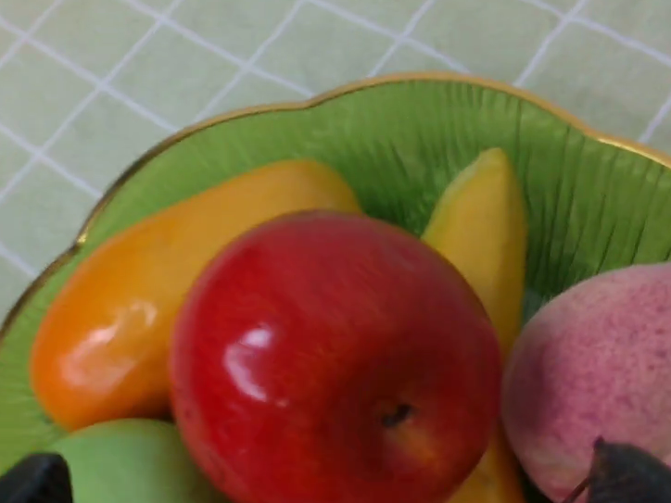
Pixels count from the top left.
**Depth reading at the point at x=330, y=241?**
About 19.4 cm.

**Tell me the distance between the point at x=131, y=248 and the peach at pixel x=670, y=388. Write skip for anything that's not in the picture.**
About 15.6 cm.

